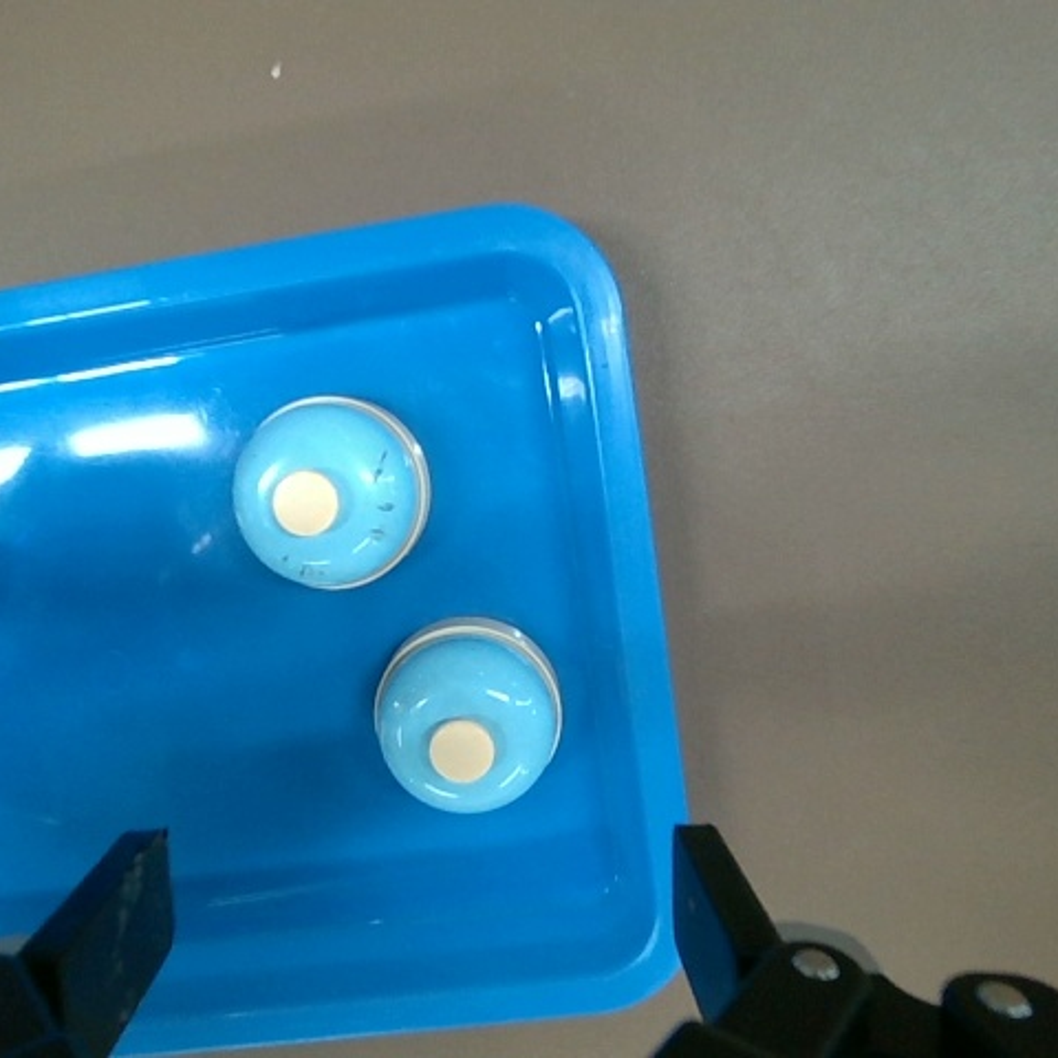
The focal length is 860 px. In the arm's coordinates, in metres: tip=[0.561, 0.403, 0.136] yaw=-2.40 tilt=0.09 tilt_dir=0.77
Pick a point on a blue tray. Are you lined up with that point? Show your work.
Blue tray: at (131, 673)
Spot straight below the gripper: (469, 683)
Error right in the image ≈ -0.128 m
Error up in the image ≈ -0.008 m
Image right, in the arm's axes = (cos(yaw), sin(yaw)) = (cos(-2.40), sin(-2.40)) = (-0.737, -0.675)
Image up, in the arm's axes = (-sin(yaw), cos(yaw)) = (0.675, -0.737)
Move = error right * image right + error up * image up = -0.128 * (-0.737, -0.675) + (-0.008) * (0.675, -0.737) = (0.089, 0.092) m
Target = tip + move = (0.561, 0.403) + (0.089, 0.092) = (0.650, 0.495) m
Distance to move = sqrt(0.089^2 + 0.092^2) = 0.128 m
Lined up (within 0.02 m)? 0.128 >= 0.02, so no
